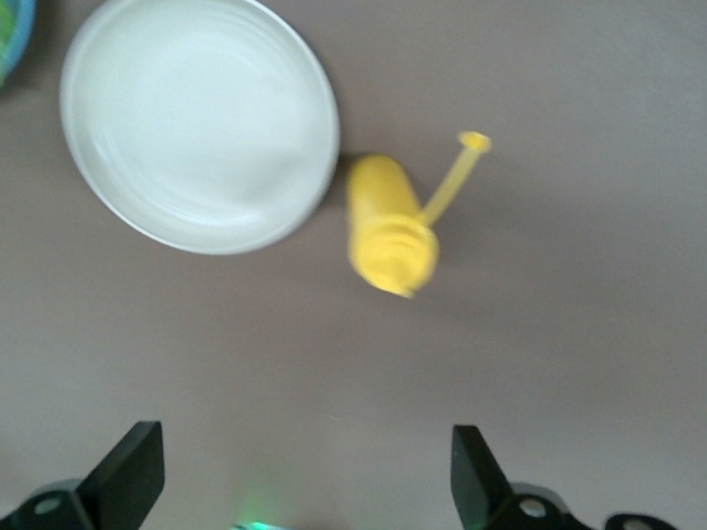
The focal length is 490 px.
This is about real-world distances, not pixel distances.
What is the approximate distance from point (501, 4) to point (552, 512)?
1.163 ft

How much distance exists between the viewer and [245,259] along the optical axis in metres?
0.439

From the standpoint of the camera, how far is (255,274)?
17.59 inches

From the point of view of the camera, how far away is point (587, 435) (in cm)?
56.9

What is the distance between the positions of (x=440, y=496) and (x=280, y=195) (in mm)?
428

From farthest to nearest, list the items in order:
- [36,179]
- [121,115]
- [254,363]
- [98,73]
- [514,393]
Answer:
[514,393], [254,363], [36,179], [121,115], [98,73]

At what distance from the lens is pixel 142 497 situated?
13.4 centimetres

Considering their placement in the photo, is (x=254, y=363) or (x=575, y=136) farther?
(x=254, y=363)

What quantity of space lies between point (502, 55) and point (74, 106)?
0.318m

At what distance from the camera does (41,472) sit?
1.794ft

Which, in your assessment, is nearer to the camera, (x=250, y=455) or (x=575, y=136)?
(x=575, y=136)

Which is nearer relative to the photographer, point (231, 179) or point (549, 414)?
point (231, 179)

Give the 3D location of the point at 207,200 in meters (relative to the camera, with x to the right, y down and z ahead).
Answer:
(-0.121, -0.053, 0.405)

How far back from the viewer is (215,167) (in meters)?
0.394

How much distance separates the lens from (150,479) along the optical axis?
0.142 meters

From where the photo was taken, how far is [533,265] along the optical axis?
1.501 ft

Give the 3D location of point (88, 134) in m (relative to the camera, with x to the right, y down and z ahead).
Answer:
(-0.199, -0.098, 0.363)

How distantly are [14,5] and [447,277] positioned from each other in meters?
0.388

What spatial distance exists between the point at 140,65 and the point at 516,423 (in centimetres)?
50.8

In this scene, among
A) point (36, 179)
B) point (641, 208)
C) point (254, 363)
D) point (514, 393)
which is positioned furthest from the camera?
point (514, 393)

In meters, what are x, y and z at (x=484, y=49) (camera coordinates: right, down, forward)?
(0.099, -0.163, 0.368)

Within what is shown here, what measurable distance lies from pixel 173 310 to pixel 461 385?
301mm

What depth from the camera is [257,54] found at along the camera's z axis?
354mm
